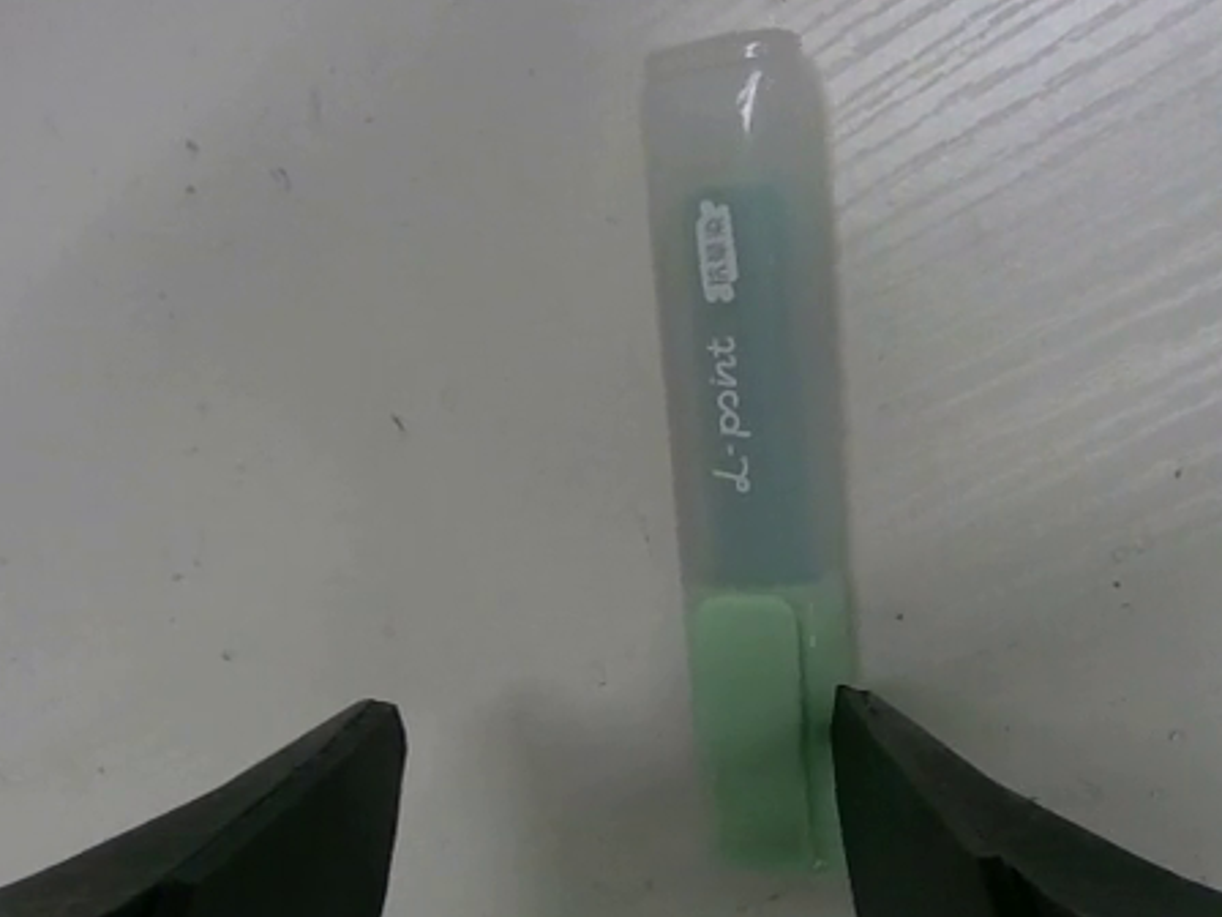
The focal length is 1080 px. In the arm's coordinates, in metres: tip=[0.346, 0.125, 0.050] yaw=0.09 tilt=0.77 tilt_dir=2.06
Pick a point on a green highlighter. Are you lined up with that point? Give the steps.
Green highlighter: at (732, 105)
Going straight down, the gripper lands at: (676, 674)
Error right in the image ≈ 0.011 m
Error up in the image ≈ 0.083 m
Image right, in the arm's axes = (cos(yaw), sin(yaw)) = (cos(0.09), sin(0.09)) = (0.996, 0.090)
Image up, in the arm's axes = (-sin(yaw), cos(yaw)) = (-0.090, 0.996)
Move = error right × image right + error up × image up = 0.011 × (0.996, 0.090) + 0.083 × (-0.090, 0.996) = (0.003, 0.084) m
Goal = tip + move = (0.346, 0.125) + (0.003, 0.084) = (0.349, 0.209) m
Distance to move = √(0.003² + 0.084²) = 0.084 m
Lined up (within 0.02 m)? 0.084 ≥ 0.02, so no
